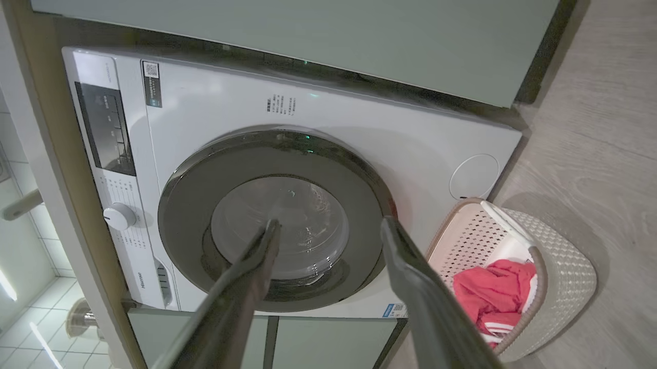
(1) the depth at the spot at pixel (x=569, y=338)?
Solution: Approximately 394 mm.
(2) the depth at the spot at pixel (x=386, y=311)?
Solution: Approximately 743 mm.
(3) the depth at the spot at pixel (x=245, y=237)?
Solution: Approximately 576 mm.
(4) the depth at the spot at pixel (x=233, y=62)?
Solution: Approximately 428 mm.
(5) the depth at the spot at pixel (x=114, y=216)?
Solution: Approximately 490 mm.
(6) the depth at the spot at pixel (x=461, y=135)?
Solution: Approximately 490 mm.
